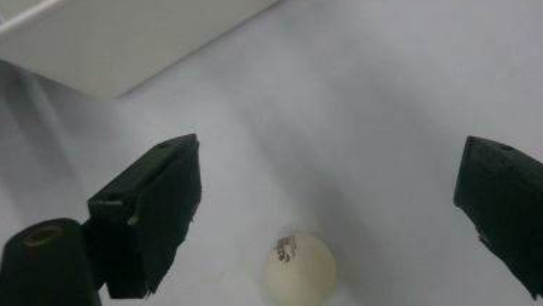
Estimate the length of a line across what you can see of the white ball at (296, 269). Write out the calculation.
Real size ~ 3.7 cm
Opposite edges: (266, 269), (336, 269)
Apparent size = 336 - 266 = 70 px
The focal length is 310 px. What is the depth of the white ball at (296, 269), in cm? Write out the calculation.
Distance from the camera = focal length * real size / apparent size = 310 * 3.7 / 70 = 16.4 cm
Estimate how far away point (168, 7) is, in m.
0.156
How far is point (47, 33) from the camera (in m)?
0.126
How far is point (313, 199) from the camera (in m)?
0.198
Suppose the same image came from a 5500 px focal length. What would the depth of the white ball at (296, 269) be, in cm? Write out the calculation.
Distance from the camera = focal length * real size / apparent size = 5500 * 3.7 / 70 = 290.7 cm
